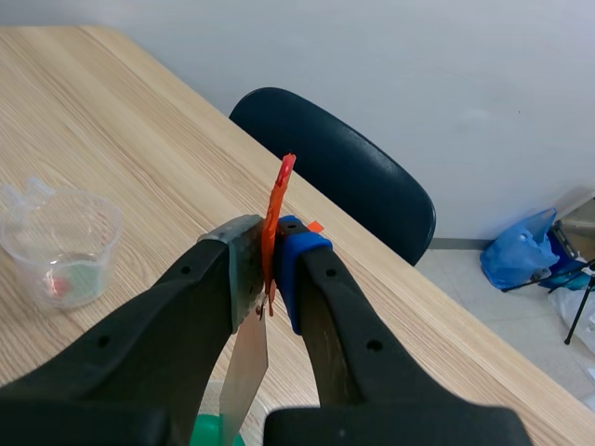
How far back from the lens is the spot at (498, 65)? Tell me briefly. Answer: 104.8 centimeters or so.
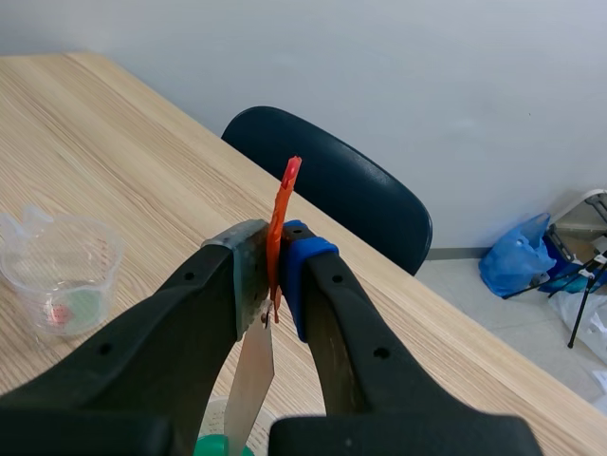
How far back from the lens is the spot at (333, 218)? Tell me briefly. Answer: 66.2 centimeters or so.
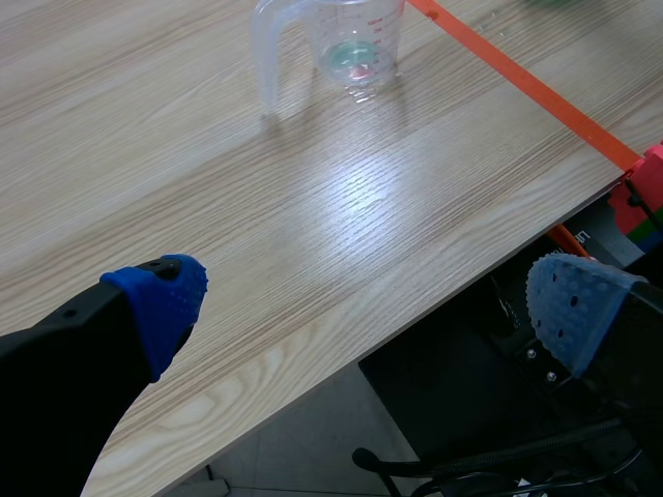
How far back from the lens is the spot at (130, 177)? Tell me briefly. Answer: 33.5 centimeters or so.
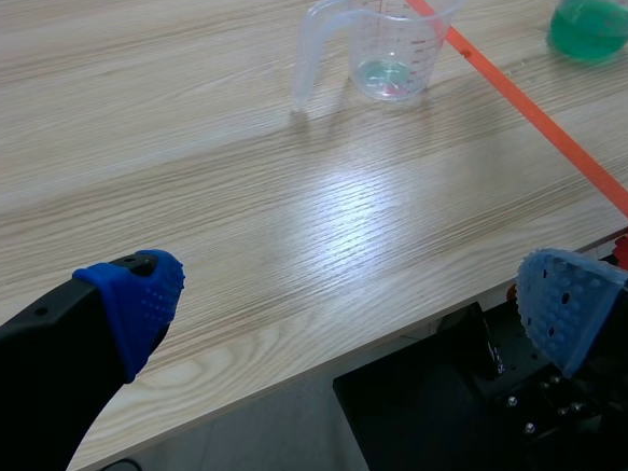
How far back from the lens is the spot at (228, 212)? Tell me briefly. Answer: 31.9 centimeters or so.
